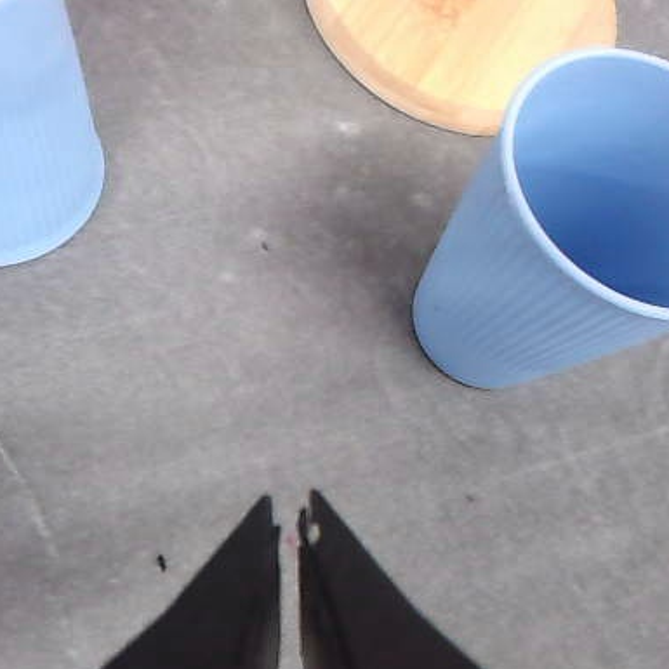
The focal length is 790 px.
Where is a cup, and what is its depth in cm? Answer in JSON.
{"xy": [621, 218], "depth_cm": 27.6}
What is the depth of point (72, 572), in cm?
24.9
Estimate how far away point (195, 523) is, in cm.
26.3
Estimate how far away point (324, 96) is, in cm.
34.0
